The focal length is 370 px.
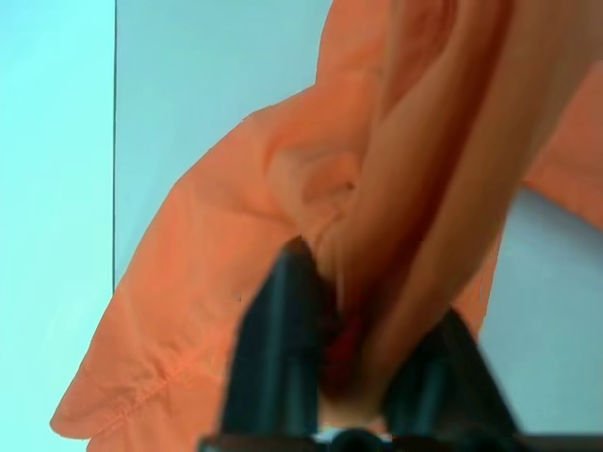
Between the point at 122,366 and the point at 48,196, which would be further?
the point at 48,196

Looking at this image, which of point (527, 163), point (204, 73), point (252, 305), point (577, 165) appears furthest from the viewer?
point (204, 73)

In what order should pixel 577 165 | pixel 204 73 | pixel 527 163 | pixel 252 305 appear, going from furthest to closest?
pixel 204 73 > pixel 577 165 > pixel 527 163 > pixel 252 305

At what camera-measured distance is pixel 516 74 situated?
0.079 meters

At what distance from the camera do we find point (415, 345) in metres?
0.065

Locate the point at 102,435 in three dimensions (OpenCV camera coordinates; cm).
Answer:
(-9.0, 9.8, 16.9)

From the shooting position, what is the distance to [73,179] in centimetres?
25.2

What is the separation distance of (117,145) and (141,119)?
25mm

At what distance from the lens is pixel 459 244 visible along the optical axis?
8.2 cm

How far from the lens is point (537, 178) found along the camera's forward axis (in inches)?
5.24

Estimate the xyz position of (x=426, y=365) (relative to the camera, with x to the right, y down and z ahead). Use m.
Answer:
(0.022, 0.024, 0.063)

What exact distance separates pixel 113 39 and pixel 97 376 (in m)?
0.217

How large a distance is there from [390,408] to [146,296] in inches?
4.82

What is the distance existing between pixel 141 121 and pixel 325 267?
0.670ft

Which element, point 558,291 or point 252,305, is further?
point 558,291

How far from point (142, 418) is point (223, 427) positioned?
0.123 metres

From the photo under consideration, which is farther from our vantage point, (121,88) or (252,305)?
(121,88)

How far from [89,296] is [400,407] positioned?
0.746 ft

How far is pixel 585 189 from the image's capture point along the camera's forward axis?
129 mm

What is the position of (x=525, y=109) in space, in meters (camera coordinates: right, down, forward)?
(0.051, -0.026, 0.082)

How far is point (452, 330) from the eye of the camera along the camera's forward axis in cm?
6.7

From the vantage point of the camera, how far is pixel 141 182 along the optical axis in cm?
22.3

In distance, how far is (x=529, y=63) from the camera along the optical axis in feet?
0.257
